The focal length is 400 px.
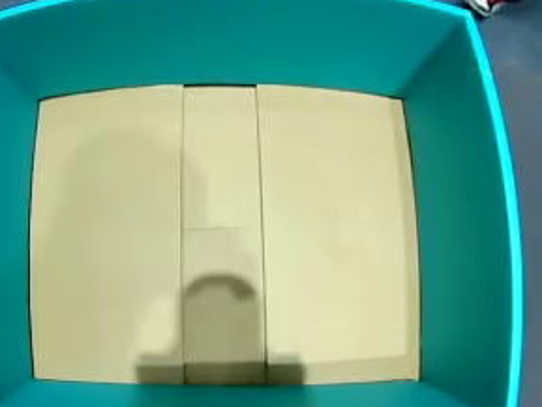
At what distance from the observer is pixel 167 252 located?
0.324 m

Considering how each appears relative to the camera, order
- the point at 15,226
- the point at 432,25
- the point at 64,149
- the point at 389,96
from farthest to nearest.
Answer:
the point at 389,96, the point at 64,149, the point at 15,226, the point at 432,25

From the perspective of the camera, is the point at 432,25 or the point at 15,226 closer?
the point at 432,25

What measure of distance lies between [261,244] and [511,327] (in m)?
0.206

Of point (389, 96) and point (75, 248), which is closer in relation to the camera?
point (75, 248)

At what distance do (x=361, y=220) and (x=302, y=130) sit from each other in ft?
0.314

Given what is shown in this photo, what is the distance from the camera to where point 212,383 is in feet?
0.991

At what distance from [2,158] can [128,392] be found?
221mm

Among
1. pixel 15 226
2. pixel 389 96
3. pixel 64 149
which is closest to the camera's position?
pixel 15 226

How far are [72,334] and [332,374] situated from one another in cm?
23.1

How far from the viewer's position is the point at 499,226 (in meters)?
0.232

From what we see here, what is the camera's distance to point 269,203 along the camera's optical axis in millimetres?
341

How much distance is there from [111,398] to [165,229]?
146 millimetres

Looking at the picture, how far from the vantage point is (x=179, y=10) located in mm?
257

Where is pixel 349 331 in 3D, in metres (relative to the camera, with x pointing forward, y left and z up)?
(0.326, -0.069, -0.108)

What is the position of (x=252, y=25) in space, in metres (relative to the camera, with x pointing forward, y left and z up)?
(0.281, 0.012, 0.137)

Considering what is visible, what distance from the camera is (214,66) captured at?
0.331 m

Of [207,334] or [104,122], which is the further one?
[104,122]

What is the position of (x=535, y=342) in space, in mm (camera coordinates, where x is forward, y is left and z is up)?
(351, -298, -134)

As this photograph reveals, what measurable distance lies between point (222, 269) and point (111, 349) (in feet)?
0.388

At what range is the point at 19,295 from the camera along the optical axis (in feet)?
0.939

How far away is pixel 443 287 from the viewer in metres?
0.301

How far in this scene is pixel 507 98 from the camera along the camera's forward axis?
404 millimetres
